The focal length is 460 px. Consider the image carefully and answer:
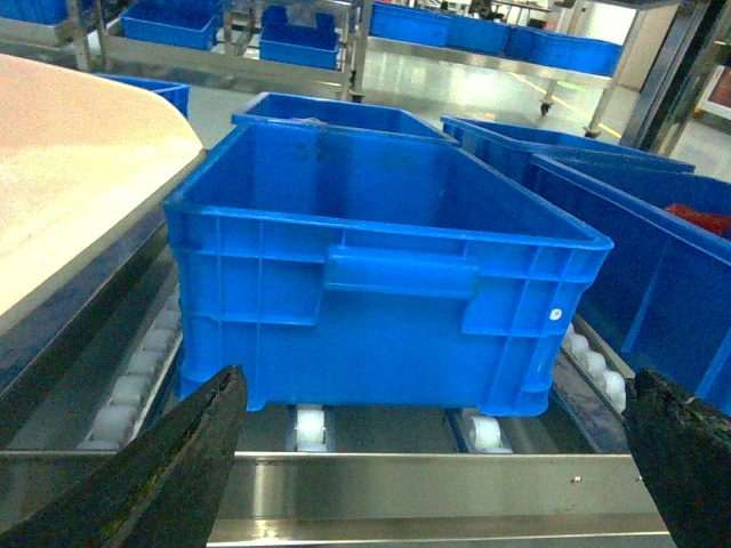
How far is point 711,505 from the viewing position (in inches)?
2.90

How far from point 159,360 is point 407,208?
1.451 ft

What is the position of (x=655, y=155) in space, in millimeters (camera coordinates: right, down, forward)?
(583, -264, 938)

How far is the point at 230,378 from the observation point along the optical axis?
9.8 cm

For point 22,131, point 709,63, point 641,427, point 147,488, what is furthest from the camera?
point 709,63

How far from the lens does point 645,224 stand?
51.4 cm

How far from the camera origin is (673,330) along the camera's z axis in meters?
0.470

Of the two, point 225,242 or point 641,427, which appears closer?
point 641,427

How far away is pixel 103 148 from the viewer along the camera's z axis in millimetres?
261

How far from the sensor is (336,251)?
30.4 cm

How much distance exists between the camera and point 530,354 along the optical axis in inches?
14.80

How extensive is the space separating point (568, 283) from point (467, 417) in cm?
15.1

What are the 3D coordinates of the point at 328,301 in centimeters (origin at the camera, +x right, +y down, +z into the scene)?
(-3.2, 1.4, 33.0)

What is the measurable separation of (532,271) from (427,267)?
8.7 cm

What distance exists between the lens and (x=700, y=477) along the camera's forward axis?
75 millimetres

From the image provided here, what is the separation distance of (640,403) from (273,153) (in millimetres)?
660

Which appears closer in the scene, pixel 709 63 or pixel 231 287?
pixel 231 287

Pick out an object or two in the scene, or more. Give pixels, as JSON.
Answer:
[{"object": "shelf rail", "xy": [423, 497]}]
